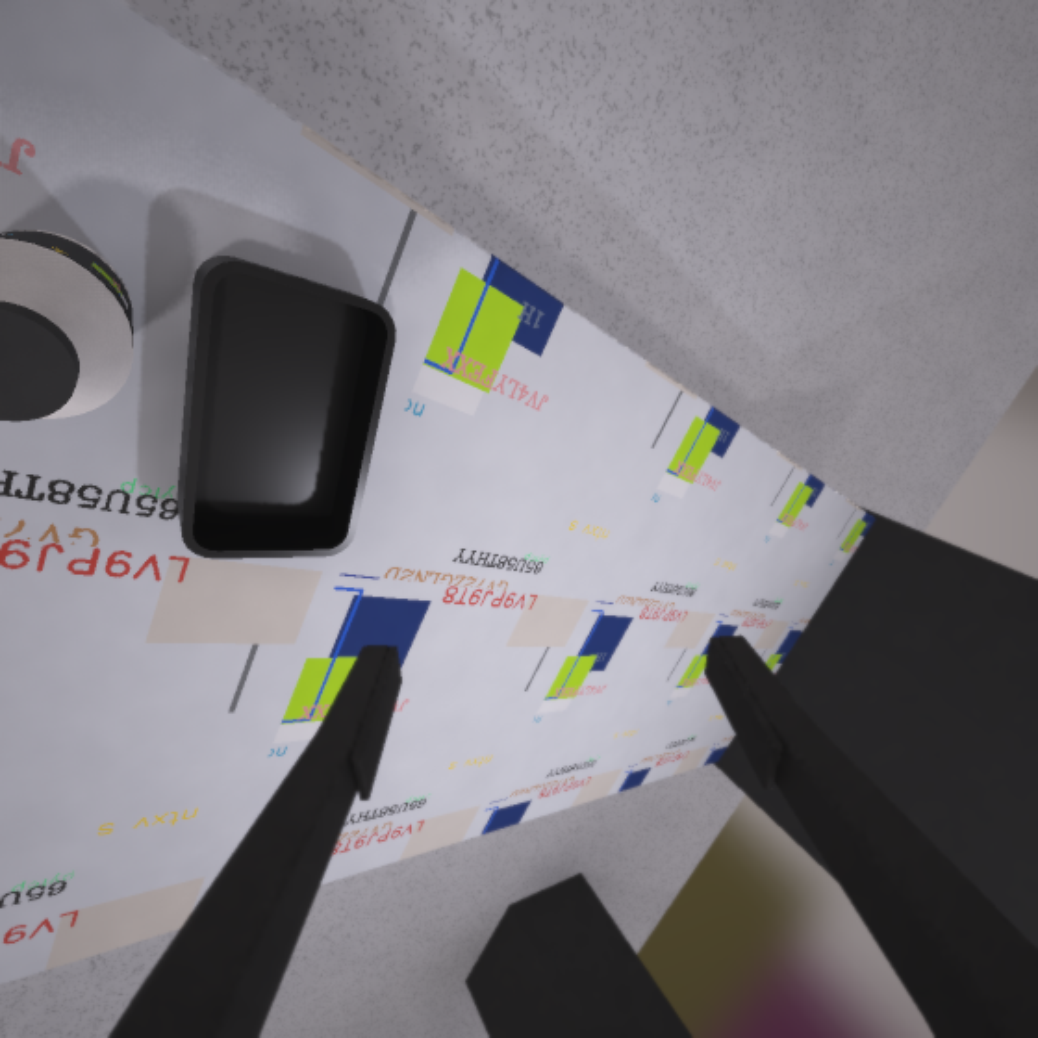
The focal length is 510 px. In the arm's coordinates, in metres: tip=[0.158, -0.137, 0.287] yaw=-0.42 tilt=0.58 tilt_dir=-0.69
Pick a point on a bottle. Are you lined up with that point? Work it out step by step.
Bottle: at (75, 312)
Going straight down, the gripper lands at: (289, 376)
Error right in the picture ~ -0.073 m
Error up in the picture ~ 0.061 m
Picture right, in the arm's axes = (cos(yaw), sin(yaw)) = (cos(-0.42), sin(-0.42)) = (0.913, -0.408)
Picture up, in the arm's axes = (-sin(yaw), cos(yaw)) = (0.408, 0.913)
Move = error right * picture right + error up * picture up = -0.073 * (0.913, -0.408) + 0.061 * (0.408, 0.913) = (-0.042, 0.085) m
New position = tip + move = (0.158, -0.137) + (-0.042, 0.085) = (0.116, -0.052) m
Distance to move = sqrt((-0.042)**2 + 0.085**2) = 0.095 m
Lined up (within 0.02 m)? 0.095 >= 0.02, so no
